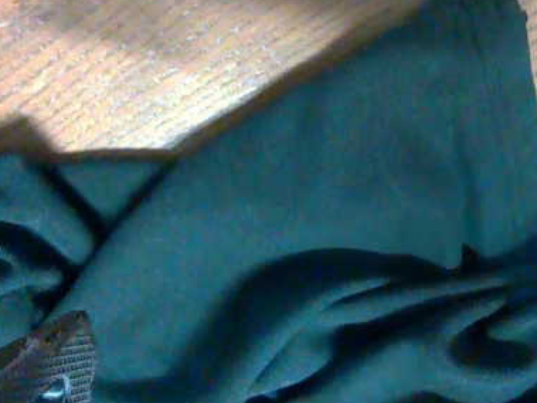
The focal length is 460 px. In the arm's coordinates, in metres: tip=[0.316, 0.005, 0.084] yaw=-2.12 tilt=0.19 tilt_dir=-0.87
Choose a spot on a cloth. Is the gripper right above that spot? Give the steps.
Cloth: at (319, 278)
Where the gripper would land: (305, 213)
Error right in the picture ≈ 0.005 m
Error up in the picture ≈ -0.027 m
Picture right, in the arm's axes = (cos(yaw), sin(yaw)) = (cos(-2.12), sin(-2.12)) = (-0.522, -0.853)
Picture up, in the arm's axes = (-sin(yaw), cos(yaw)) = (0.853, -0.522)
Move = error right × picture right + error up × picture up = 0.005 × (-0.522, -0.853) + (-0.027) × (0.853, -0.522) = (-0.026, 0.010) m
Goal = tip + move = (0.316, 0.005) + (-0.026, 0.010) = (0.290, 0.015) m
Distance to move = √((-0.026)² + 0.010²) = 0.028 m
Lined up (within 0.02 m)? 0.028 ≥ 0.02, so no
